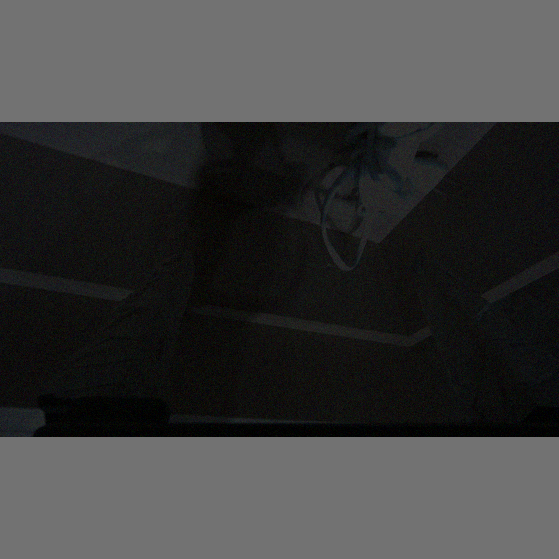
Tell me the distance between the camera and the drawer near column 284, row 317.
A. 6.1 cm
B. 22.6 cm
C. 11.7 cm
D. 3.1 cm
B.

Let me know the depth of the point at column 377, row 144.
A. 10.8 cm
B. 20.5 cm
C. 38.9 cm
B.

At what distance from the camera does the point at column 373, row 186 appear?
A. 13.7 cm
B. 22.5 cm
B.

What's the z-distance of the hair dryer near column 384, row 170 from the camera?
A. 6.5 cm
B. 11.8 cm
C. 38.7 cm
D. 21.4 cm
D.

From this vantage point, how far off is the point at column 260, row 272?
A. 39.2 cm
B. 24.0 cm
B.

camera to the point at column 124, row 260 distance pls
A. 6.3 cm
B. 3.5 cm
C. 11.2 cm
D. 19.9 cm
D.

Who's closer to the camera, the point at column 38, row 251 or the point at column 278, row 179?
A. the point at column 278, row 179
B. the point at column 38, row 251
B.

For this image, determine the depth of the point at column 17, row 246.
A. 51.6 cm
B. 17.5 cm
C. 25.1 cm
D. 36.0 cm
B.

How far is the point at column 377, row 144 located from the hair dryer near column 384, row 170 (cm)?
2.0 cm

